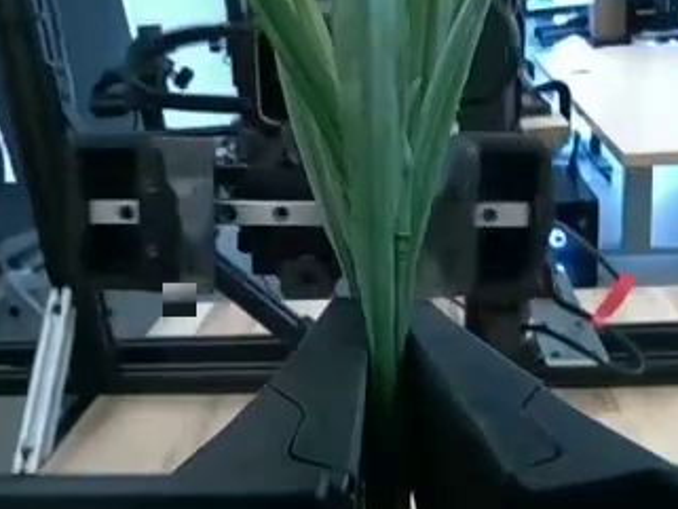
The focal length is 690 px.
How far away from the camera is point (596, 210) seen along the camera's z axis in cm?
211.3

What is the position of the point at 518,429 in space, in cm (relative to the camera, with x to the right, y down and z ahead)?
(1.7, 1.7, 6.7)

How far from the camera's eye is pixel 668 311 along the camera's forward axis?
65.7 cm

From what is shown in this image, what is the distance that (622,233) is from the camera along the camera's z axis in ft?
8.843

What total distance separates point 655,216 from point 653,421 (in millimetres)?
2531

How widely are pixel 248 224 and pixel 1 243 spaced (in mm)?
2919

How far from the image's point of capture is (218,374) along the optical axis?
0.610m

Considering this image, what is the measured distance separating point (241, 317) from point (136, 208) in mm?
478

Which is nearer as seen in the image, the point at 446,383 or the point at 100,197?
the point at 446,383

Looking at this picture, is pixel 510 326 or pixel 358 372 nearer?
pixel 358 372

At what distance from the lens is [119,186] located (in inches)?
10.36

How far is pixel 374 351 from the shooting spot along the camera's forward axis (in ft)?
0.320

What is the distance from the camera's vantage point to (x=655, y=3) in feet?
11.138

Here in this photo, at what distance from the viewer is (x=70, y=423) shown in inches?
23.15

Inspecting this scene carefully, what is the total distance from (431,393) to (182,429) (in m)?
0.517

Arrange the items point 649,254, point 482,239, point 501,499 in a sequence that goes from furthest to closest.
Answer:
point 649,254 > point 482,239 > point 501,499

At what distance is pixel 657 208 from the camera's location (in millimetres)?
2842

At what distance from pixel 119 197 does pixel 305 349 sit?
0.197 metres

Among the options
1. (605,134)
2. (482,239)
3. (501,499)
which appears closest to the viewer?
(501,499)

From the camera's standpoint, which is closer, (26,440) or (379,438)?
(379,438)

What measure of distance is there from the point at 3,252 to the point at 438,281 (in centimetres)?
293.8

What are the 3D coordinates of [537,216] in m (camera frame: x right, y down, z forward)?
(0.075, -0.015, 0.260)

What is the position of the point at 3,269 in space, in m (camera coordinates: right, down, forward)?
(-1.392, 0.060, 2.828)
